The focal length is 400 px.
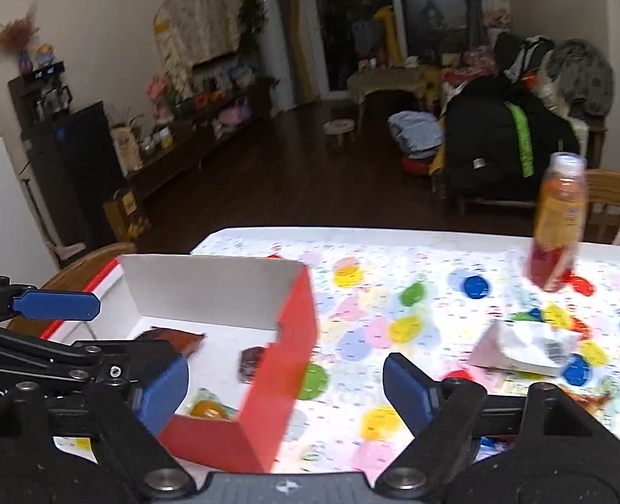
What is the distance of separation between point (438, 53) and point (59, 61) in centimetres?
388.1

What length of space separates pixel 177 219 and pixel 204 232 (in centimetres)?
32.8

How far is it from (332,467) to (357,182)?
2.36m

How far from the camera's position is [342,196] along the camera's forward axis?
2.44 metres

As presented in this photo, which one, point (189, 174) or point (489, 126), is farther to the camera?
point (189, 174)

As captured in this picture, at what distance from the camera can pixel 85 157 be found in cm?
200.1

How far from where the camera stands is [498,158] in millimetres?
1701

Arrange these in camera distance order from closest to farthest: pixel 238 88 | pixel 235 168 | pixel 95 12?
pixel 95 12 < pixel 235 168 < pixel 238 88

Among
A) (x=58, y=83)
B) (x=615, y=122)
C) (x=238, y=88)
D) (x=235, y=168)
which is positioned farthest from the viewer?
(x=238, y=88)

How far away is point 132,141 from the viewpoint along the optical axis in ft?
7.89

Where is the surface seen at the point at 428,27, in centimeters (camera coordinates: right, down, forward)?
(139.0, -257.0, 400.0)

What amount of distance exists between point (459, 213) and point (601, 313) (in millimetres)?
1679

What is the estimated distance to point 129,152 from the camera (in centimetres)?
240.4

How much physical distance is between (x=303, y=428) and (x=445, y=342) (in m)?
0.19

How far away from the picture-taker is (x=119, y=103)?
2.61 meters

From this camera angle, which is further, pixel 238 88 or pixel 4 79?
pixel 238 88

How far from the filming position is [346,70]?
179.18 inches

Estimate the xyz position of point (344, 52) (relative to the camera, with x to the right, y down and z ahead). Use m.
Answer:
(0.436, -2.383, 4.437)

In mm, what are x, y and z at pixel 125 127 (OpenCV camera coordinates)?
(-1201, -824, 2374)

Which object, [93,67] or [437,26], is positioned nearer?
[93,67]

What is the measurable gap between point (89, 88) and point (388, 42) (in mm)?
3286

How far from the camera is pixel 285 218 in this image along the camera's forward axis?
7.577 feet

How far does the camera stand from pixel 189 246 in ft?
7.19
